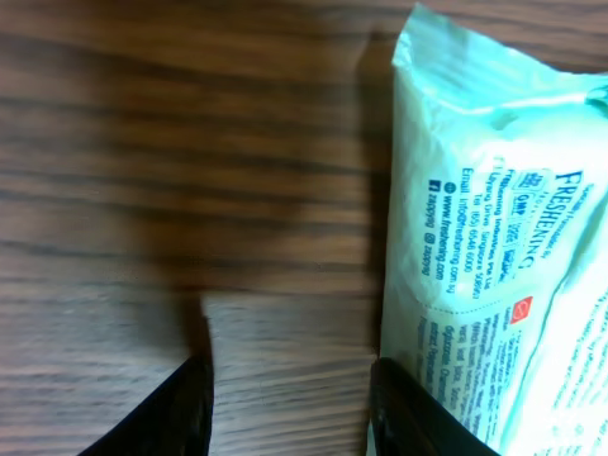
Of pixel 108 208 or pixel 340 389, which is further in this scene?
pixel 340 389

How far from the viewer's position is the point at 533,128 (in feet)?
0.23

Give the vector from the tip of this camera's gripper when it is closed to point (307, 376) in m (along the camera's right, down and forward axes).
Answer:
(0.003, 0.004, 0.010)

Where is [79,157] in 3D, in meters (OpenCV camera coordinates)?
(-0.040, -0.012, 0.071)

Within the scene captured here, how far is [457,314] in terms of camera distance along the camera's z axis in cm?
8.4

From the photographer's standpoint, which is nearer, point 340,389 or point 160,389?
point 160,389

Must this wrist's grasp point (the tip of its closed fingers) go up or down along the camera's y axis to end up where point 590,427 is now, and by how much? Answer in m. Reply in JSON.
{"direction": "down", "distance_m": 0.025}

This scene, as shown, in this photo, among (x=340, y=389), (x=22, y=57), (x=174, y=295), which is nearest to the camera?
(x=22, y=57)

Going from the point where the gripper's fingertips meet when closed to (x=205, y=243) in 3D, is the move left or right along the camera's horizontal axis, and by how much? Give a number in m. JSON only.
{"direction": "left", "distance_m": 0.018}

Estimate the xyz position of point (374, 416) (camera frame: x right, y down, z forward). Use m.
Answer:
(0.016, 0.042, 0.093)

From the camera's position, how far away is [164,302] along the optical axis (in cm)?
8.7

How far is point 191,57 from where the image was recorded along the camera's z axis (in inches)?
2.67

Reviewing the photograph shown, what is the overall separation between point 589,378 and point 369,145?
9.3 cm

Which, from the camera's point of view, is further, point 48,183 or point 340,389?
point 340,389

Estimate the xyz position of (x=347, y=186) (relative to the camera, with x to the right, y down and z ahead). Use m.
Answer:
(0.009, -0.008, 0.084)

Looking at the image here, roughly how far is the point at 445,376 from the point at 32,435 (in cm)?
9.7

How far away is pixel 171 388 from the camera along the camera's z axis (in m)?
0.07

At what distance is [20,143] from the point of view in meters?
0.07

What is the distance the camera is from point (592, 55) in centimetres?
8.2

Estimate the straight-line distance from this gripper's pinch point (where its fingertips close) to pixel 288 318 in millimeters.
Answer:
14

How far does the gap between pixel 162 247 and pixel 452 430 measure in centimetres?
6.0

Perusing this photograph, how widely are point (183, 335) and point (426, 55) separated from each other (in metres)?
0.07

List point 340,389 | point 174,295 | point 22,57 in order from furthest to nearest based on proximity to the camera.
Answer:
point 340,389
point 174,295
point 22,57

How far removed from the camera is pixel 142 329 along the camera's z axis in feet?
0.29

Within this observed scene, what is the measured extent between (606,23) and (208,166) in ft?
0.27

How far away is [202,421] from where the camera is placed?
0.277ft

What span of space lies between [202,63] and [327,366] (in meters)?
0.08
